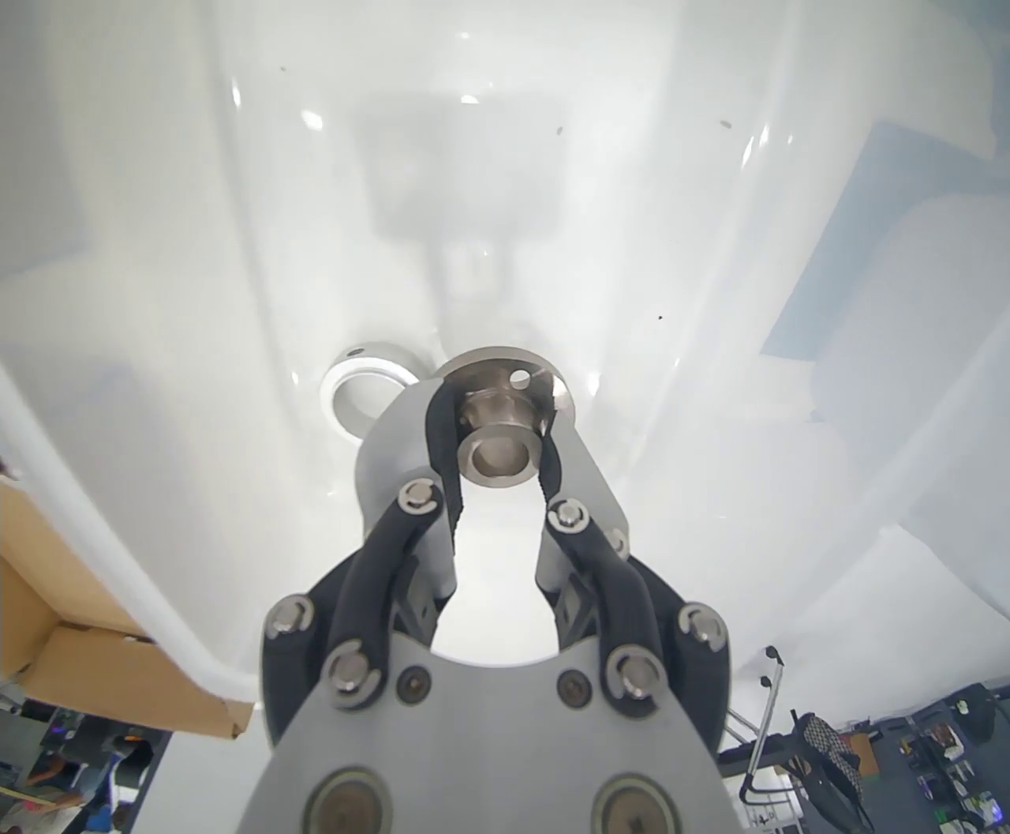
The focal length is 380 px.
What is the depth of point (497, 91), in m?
0.112
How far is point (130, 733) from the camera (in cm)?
208.9
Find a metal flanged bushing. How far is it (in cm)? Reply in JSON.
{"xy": [506, 392], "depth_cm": 12.8}
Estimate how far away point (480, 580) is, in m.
0.266
